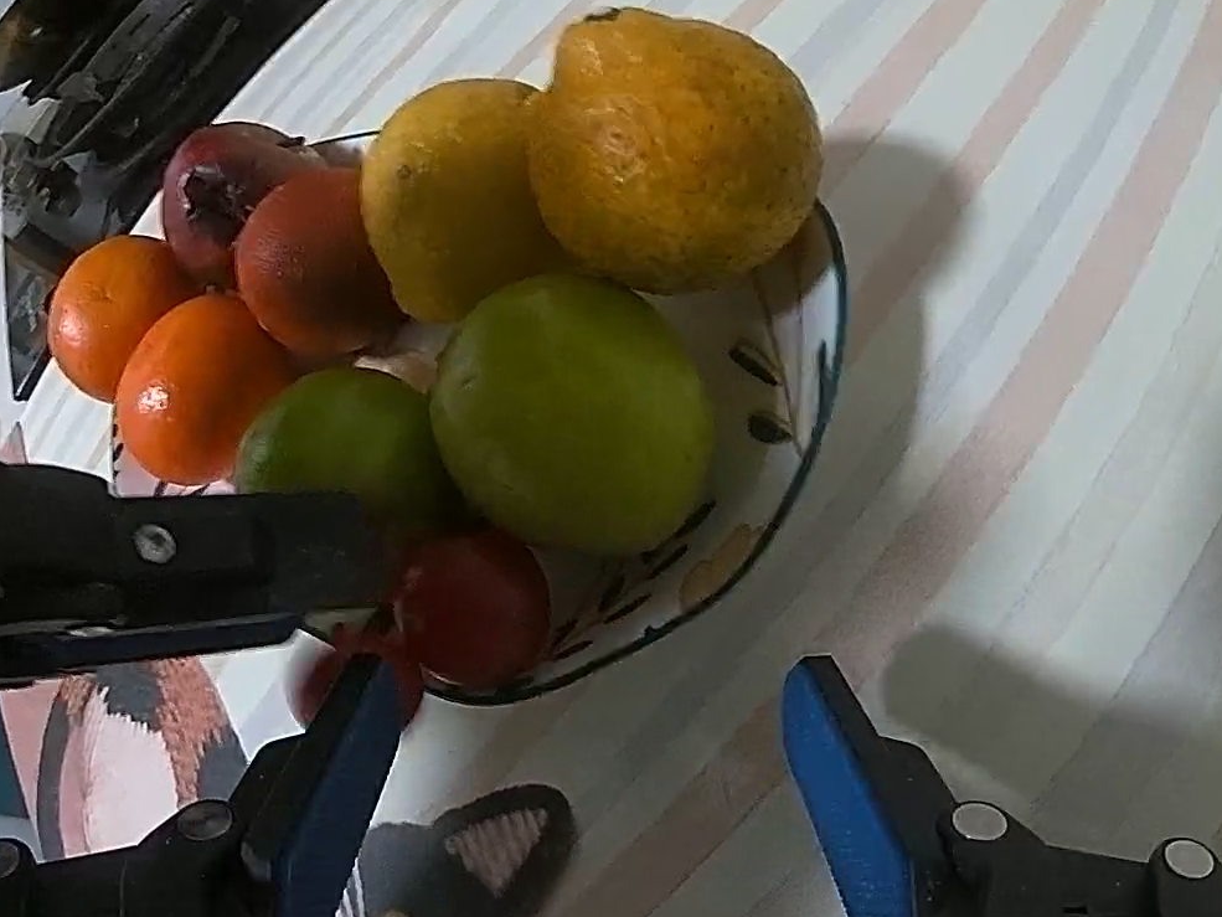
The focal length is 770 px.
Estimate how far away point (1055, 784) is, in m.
0.120
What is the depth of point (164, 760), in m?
0.230
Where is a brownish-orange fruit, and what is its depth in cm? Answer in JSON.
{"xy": [204, 371], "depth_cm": 20.6}
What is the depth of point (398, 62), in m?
0.317
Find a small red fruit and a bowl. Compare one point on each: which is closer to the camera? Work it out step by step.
Small red fruit: at (472, 606), depth ≈ 14.2 cm
Bowl: at (768, 338), depth ≈ 16.5 cm
Depths: 14.2 < 16.5
Answer: small red fruit
